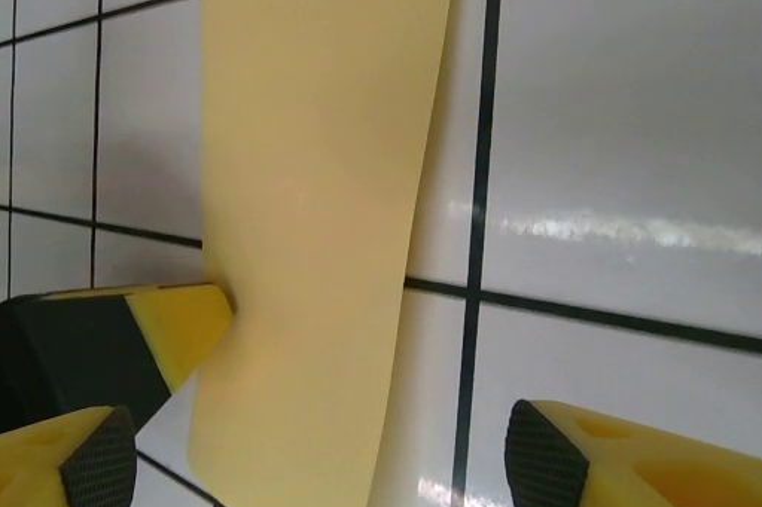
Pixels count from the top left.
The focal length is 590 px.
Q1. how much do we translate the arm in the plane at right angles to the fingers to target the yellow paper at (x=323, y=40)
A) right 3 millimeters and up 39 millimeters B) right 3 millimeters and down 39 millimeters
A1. A

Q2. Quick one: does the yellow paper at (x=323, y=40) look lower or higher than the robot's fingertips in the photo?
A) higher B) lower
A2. A

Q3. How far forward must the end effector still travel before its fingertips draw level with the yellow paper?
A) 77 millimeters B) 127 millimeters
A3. B

